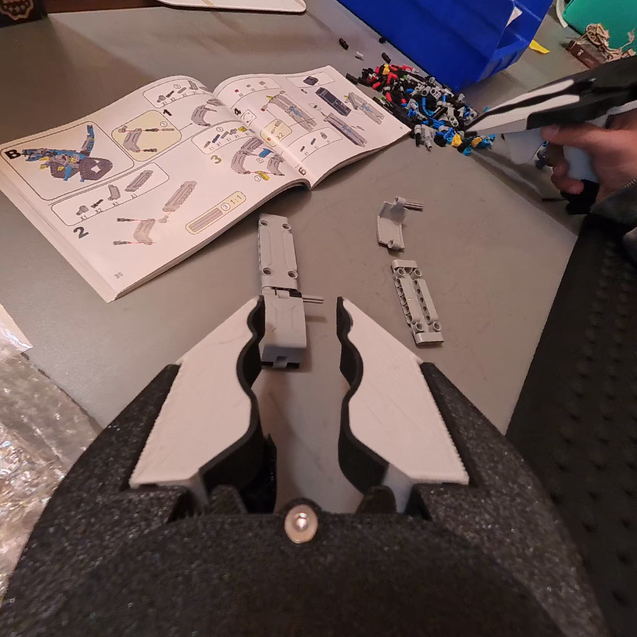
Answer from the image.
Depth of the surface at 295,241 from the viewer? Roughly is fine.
Estimated at 0.23 m.
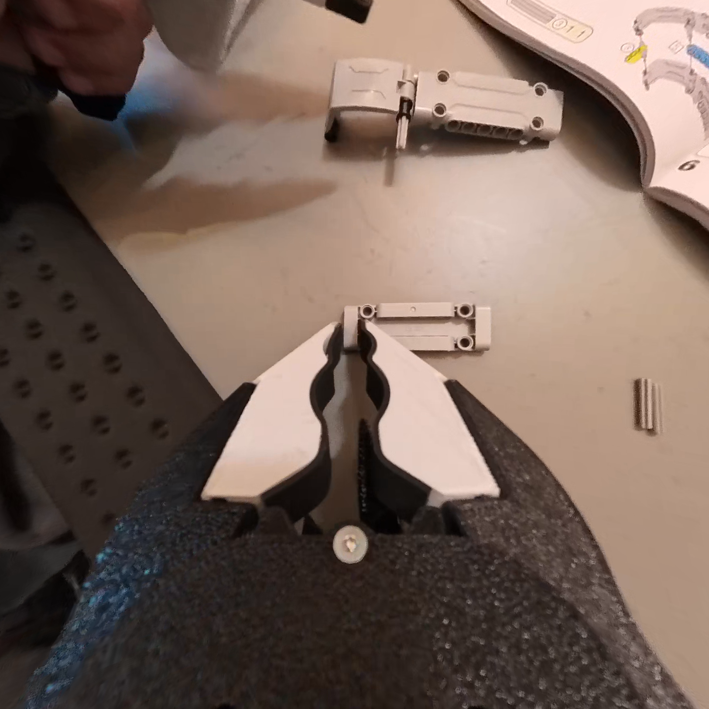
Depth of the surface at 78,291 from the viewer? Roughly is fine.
Estimated at 0.16 m.
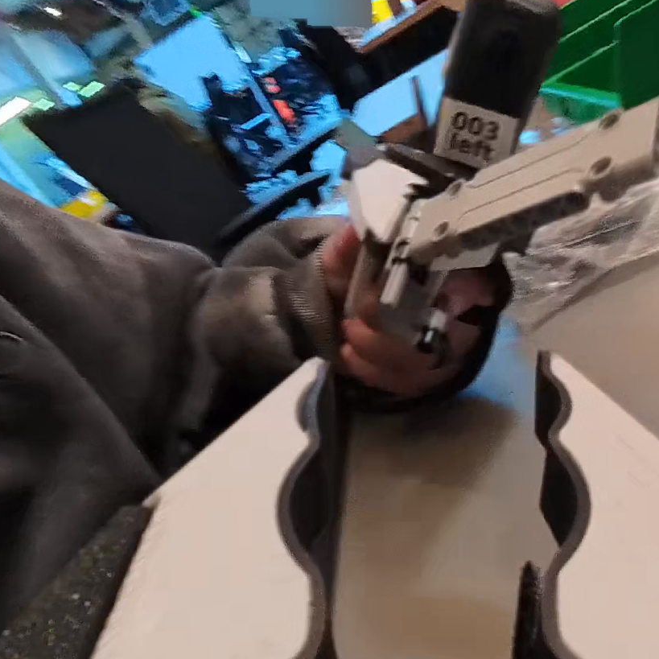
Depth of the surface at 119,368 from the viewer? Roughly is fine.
Estimated at 0.44 m.
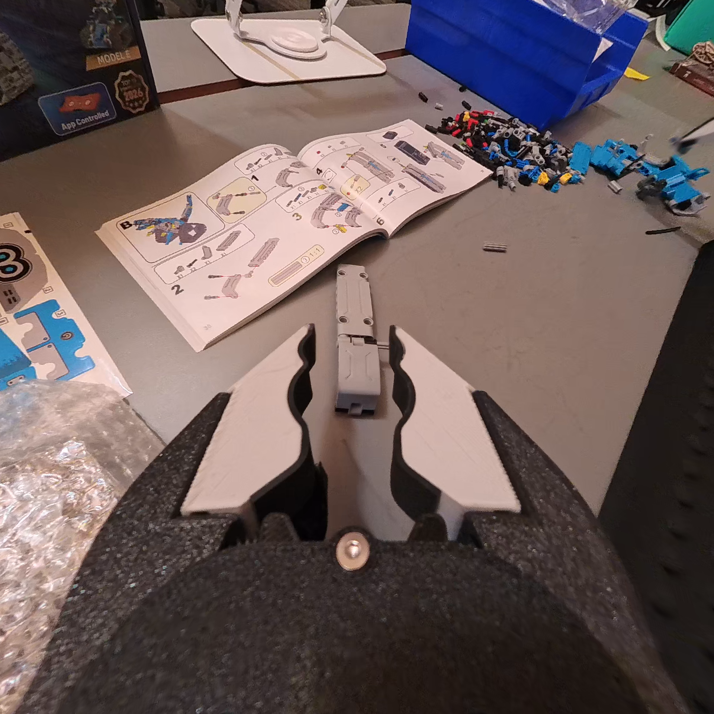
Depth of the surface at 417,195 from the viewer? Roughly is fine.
Estimated at 0.28 m.
